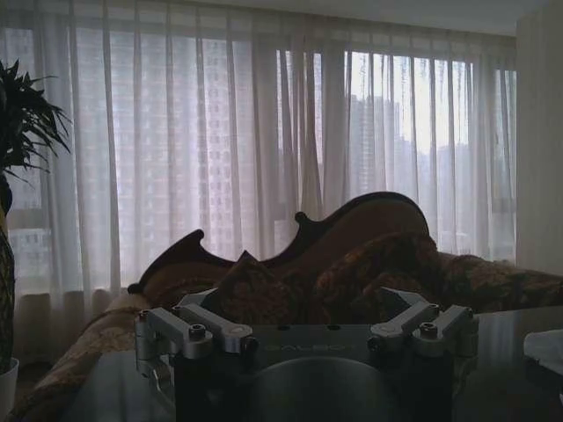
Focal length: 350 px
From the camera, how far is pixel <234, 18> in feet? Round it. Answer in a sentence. Seen from the camera, pixel <234, 18> lies at a depth of 8 feet.
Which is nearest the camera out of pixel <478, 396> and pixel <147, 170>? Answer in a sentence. Of pixel <478, 396> and pixel <147, 170>, the camera is closer to pixel <478, 396>.
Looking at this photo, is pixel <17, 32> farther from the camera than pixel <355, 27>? No
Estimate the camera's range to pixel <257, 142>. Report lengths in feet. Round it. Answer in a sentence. Relative to the camera, pixel <257, 142> sits at a depth of 8 feet.
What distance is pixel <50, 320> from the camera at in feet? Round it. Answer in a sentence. The distance between the lens and pixel <50, 320> is 7 feet.
